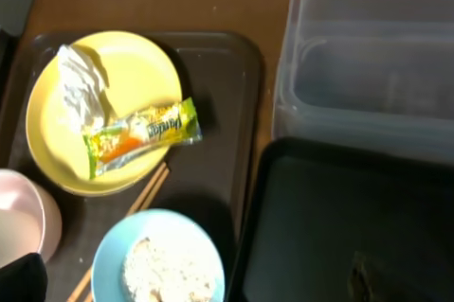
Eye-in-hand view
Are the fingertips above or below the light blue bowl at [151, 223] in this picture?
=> Below
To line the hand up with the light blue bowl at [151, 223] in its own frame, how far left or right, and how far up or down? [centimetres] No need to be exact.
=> Left by 4 centimetres, down by 11 centimetres
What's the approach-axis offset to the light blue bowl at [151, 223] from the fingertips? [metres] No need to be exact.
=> Approx. 0.18 metres
